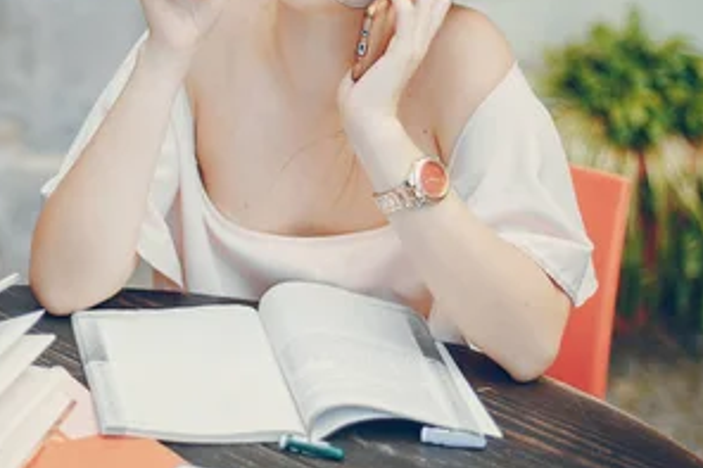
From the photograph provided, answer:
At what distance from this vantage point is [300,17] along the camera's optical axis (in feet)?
6.84

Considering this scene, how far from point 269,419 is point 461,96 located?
0.69 m

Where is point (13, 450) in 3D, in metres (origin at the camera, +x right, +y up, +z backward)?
(-0.34, -0.22, -1.32)

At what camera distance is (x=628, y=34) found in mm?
4008

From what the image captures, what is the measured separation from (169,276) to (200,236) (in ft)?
0.31

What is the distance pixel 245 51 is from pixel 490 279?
0.63 meters

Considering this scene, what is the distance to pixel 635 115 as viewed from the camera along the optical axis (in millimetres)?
3739

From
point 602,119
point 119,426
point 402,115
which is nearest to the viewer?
point 119,426

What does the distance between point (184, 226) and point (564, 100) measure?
2045 millimetres

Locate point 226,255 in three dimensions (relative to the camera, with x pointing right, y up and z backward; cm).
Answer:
(-19, -3, -207)

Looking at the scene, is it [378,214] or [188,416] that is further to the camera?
[378,214]

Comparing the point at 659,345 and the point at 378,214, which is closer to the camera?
the point at 378,214

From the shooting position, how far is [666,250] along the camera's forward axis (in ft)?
12.7

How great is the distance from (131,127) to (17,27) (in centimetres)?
172

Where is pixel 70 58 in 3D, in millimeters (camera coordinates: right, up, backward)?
(-749, 469, -3474)

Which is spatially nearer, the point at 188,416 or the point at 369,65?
the point at 188,416

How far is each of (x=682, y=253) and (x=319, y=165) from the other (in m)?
2.04

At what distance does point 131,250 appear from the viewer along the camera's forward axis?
6.06ft

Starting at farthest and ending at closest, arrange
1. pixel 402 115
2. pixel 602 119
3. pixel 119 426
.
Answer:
pixel 602 119
pixel 402 115
pixel 119 426

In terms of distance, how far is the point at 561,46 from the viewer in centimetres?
418

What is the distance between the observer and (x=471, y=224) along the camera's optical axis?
1.77 meters

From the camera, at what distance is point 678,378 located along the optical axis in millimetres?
3798

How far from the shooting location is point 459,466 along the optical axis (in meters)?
1.46
